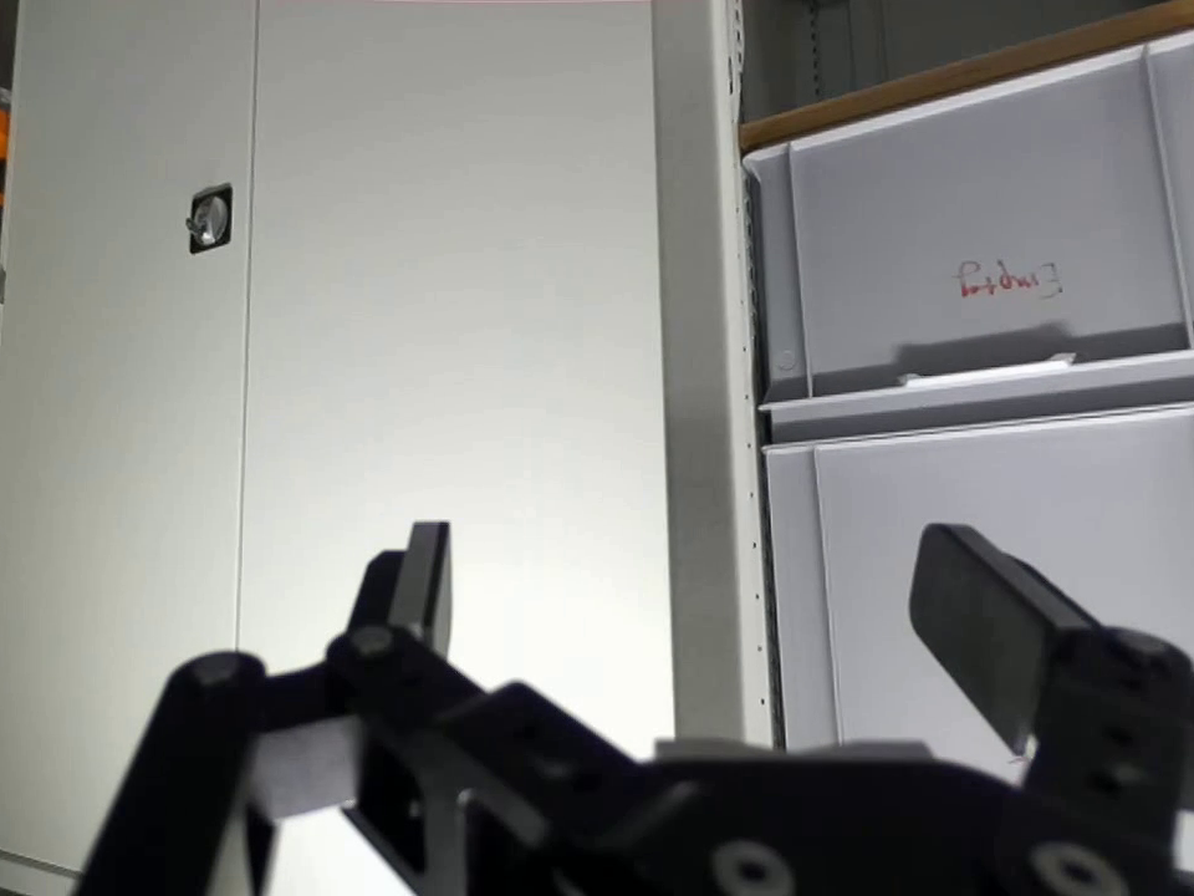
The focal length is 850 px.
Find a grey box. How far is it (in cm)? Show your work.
Position in the image: (996, 228)
Endpoints: (977, 90), (1015, 363)
Size in pixels = √((1015 - 977)² + (363 - 90)²) = 276 px
Physical size ≈ 25.5 cm
Distance from the camera = focal length × physical size / size in pixels = 850 × 25.5 / 276 = 78.5 cm
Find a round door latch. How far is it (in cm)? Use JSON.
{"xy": [210, 203], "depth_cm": 126.2}
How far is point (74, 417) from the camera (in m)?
1.376
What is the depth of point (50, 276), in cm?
145.0
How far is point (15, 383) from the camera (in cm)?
147.0
